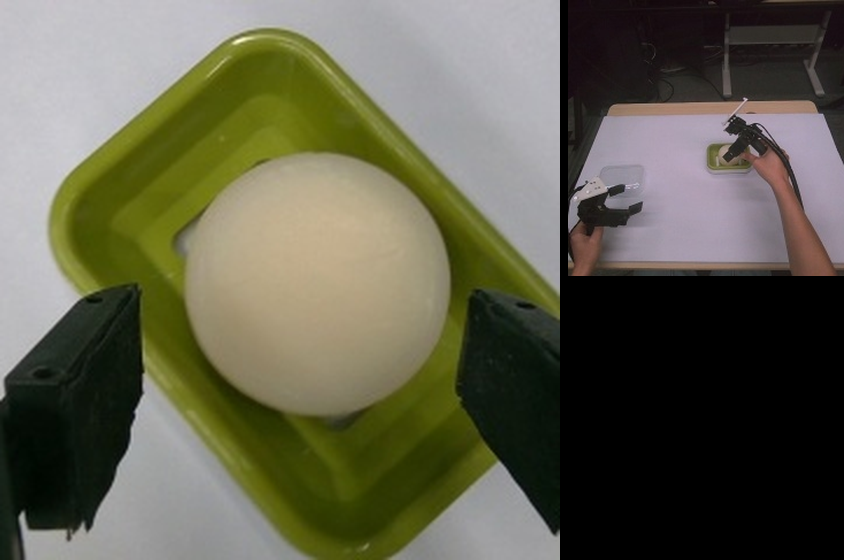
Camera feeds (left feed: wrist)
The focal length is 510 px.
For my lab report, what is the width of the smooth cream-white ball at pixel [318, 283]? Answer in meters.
roughly 0.065 m
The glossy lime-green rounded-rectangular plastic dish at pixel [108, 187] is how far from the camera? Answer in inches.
Depth: 5.6 in.
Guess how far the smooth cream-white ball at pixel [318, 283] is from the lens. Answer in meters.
About 0.122 m.
